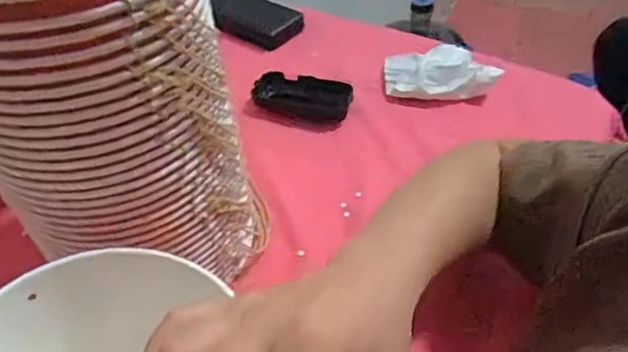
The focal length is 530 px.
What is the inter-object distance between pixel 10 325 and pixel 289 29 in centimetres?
50.0

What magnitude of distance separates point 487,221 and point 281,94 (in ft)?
1.066

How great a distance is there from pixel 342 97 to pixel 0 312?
0.398m

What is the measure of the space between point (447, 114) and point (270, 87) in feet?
0.682

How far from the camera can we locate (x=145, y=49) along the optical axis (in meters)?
0.268

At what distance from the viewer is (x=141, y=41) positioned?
26.4cm

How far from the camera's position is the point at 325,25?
662mm

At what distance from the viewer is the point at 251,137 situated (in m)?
0.583

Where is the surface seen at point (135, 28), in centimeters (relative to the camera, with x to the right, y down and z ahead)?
(-8.7, -7.2, 25.8)

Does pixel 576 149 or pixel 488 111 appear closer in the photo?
pixel 576 149

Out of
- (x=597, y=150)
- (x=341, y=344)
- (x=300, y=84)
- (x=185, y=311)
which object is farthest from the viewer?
(x=300, y=84)

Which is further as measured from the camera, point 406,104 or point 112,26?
point 406,104

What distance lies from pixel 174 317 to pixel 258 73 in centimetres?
55.5

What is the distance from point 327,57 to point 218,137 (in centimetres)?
37.9

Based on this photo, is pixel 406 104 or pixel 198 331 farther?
pixel 406 104

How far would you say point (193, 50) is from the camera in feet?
0.978

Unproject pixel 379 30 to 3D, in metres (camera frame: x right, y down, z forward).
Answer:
(0.081, -0.181, 0.658)

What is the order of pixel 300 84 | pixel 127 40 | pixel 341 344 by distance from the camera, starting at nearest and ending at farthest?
pixel 341 344 < pixel 127 40 < pixel 300 84

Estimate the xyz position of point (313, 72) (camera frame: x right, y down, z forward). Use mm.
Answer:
(-1, -142, 722)

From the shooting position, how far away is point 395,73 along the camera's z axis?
629 millimetres

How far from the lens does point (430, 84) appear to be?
0.607 meters

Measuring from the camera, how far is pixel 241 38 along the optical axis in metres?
0.705

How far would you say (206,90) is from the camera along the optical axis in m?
0.318
